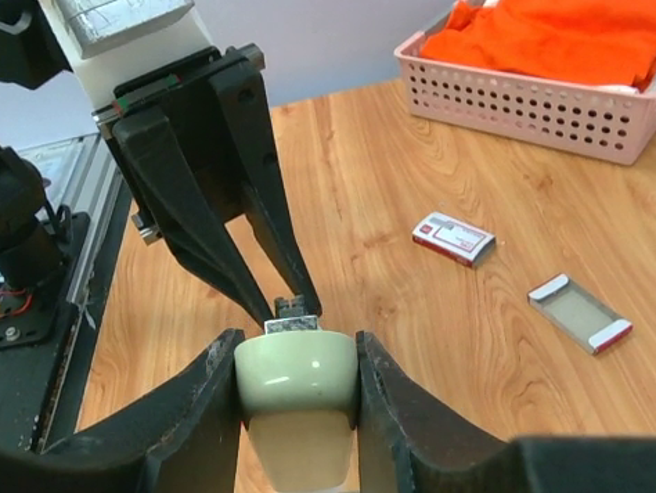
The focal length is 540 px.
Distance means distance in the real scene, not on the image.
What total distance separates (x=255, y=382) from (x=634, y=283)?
427 millimetres

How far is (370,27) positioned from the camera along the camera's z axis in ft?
2.49

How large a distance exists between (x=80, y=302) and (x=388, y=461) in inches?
22.03

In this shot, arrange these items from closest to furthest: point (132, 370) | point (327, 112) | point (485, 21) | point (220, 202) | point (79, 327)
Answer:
point (220, 202)
point (132, 370)
point (79, 327)
point (485, 21)
point (327, 112)

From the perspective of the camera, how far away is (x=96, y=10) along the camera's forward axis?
7.05 inches

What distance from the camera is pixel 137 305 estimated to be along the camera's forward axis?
535 millimetres

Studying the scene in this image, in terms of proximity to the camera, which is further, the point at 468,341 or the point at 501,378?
the point at 468,341

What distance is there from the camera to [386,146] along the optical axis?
0.66 meters

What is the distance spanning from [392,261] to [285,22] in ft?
1.33

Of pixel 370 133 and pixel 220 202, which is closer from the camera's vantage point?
pixel 220 202

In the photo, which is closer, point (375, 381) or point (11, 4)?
point (375, 381)

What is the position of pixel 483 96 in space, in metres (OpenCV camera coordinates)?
(0.171, -0.164, 0.600)

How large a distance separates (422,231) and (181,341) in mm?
247

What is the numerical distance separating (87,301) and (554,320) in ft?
1.50

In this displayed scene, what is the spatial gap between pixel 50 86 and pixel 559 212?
2.284 feet

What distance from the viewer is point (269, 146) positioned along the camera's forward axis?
0.25 meters

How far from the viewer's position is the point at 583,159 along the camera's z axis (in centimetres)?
57.1

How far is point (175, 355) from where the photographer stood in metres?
0.48

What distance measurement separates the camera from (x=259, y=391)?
0.11m

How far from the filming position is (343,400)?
11.5 cm

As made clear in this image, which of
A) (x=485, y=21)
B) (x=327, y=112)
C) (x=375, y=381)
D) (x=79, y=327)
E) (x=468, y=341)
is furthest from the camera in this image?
(x=327, y=112)

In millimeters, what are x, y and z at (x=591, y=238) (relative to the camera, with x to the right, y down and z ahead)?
(240, -7, 489)

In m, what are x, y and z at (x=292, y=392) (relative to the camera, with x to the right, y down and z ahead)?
(-0.007, 0.031, 0.112)
